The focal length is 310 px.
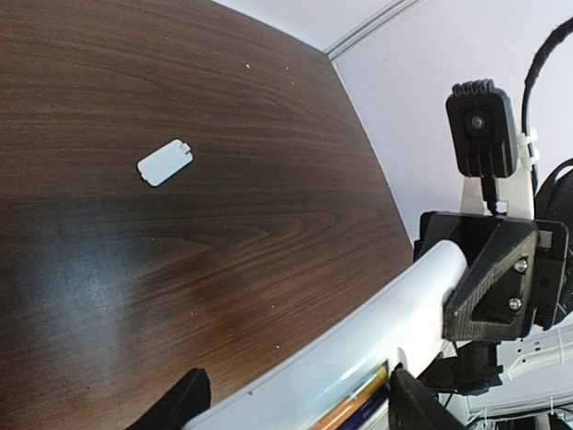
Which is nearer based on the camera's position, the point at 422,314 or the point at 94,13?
the point at 422,314

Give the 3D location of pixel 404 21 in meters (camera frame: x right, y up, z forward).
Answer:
(0.296, 0.493, 0.650)

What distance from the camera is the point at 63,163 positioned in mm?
211

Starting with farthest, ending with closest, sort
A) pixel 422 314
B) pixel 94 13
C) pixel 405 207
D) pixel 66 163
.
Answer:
pixel 405 207
pixel 94 13
pixel 66 163
pixel 422 314

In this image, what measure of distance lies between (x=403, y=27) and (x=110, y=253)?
794mm

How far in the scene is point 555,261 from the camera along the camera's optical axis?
0.13m

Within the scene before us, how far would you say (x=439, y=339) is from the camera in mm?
106

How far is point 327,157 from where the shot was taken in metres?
0.51

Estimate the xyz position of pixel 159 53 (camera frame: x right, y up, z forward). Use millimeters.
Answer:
(-157, 199, 328)

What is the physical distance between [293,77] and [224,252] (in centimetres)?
38.8

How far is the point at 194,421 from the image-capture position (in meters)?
0.06

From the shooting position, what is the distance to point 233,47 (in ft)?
1.46

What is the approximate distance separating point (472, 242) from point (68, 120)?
0.32m

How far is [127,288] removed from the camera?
0.22m

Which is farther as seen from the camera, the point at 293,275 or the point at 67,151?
the point at 293,275

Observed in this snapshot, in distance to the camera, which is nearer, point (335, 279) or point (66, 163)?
point (66, 163)

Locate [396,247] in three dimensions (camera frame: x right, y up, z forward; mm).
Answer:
(213, -63, 574)

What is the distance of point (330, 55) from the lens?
781mm

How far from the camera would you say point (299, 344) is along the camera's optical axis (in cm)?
31.7

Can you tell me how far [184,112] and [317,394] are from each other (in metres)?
0.32

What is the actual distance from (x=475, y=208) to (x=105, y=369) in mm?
278

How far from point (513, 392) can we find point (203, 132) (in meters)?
0.82

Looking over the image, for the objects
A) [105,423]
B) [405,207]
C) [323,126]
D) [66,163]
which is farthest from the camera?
[405,207]
